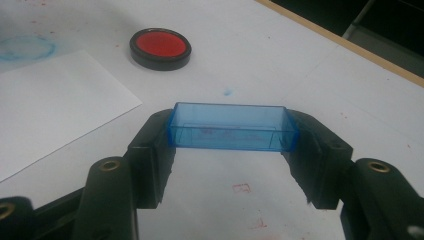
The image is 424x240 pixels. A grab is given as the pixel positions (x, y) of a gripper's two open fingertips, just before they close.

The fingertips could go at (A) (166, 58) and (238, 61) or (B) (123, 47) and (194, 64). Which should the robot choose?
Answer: B

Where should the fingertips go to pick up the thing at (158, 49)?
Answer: [[120, 48], [198, 55]]

